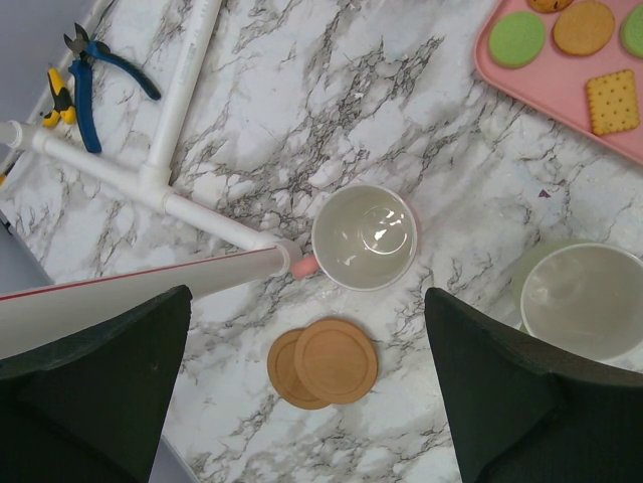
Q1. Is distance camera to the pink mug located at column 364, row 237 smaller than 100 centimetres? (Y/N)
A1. Y

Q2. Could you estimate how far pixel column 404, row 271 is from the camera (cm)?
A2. around 29.2 centimetres

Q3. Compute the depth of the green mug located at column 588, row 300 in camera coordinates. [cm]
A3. around 32.2 centimetres

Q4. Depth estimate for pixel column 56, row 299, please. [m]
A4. around 0.159 metres

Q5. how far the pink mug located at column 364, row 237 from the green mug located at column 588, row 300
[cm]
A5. around 19.9 centimetres

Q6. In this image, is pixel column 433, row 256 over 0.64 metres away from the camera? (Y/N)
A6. N

